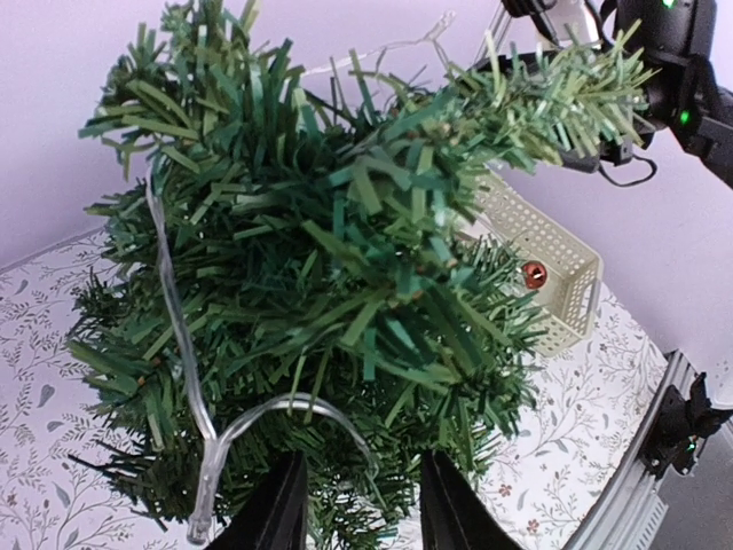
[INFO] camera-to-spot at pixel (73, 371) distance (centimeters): 35.8
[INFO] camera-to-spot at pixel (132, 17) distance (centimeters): 31.9
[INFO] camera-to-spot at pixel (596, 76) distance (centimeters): 10.0
